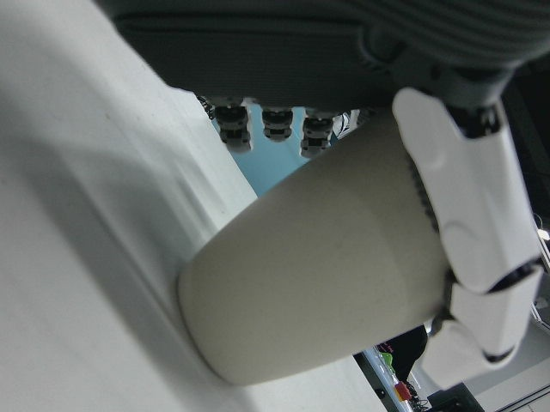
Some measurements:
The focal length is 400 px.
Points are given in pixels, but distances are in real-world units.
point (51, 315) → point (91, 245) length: 3.2 centimetres.
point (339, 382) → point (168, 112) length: 27.1 centimetres.
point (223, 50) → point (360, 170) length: 4.9 centimetres.
